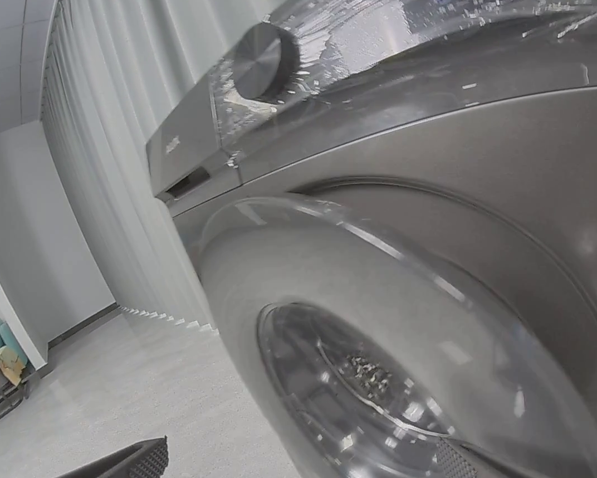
viewer distance to the spot at (499, 216) (cm) ... 15
closest to lens, the spot at (462, 120) or the spot at (156, 228) ... spot at (462, 120)
far object the spot at (238, 87) vs the spot at (391, 79) ... spot at (238, 87)
direct distance the spot at (391, 79)–the spot at (156, 228) (cm) ... 177
the spot at (65, 291) distance from lens (cm) ... 305
camera range to the spot at (90, 359) (cm) ... 203
